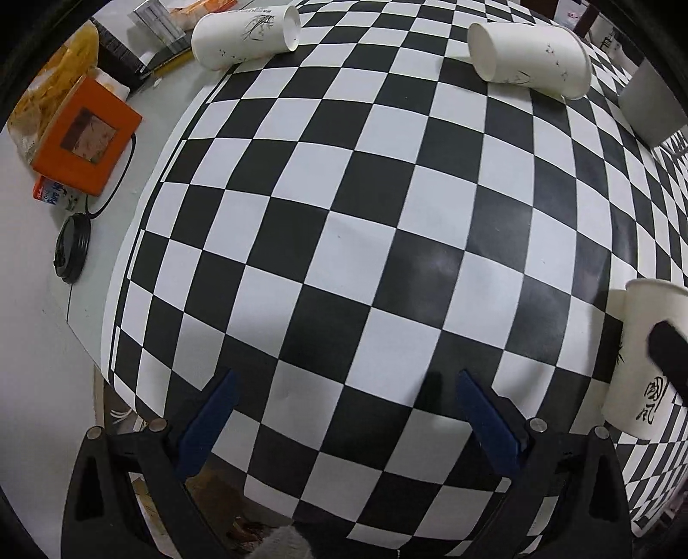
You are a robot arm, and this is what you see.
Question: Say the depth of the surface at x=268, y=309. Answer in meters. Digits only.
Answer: 0.140

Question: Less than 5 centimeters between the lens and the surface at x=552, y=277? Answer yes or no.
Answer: no

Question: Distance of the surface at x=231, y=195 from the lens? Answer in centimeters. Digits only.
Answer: 15.2

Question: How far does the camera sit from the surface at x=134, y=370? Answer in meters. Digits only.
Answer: 0.154

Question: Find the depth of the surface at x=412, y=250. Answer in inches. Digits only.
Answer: 5.2

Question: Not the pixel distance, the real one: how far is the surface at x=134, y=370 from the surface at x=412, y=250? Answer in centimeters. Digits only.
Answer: 22.2

